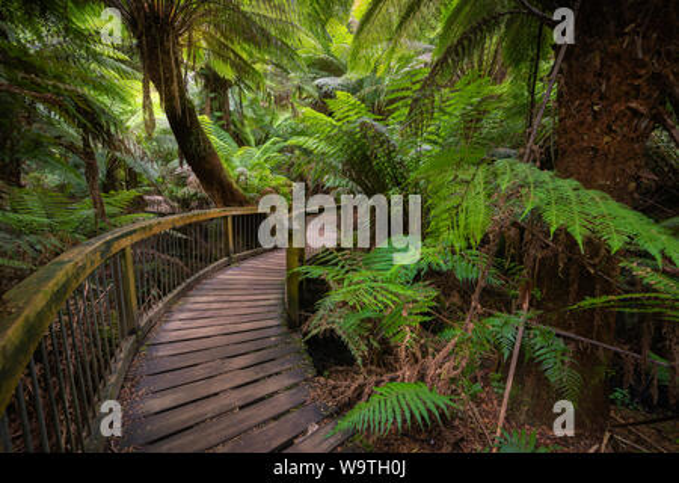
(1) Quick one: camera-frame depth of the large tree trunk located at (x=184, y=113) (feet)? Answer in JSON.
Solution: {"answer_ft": 15.6}
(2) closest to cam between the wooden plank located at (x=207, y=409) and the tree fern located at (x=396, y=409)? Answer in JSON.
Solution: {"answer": "tree fern"}
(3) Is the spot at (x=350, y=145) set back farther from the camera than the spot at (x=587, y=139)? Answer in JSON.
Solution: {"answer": true}
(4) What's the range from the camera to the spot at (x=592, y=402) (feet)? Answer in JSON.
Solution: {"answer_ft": 5.8}
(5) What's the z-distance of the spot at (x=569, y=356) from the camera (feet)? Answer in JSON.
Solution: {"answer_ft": 5.7}
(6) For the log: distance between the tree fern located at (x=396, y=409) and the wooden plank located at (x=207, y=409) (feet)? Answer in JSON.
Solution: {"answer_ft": 4.3}
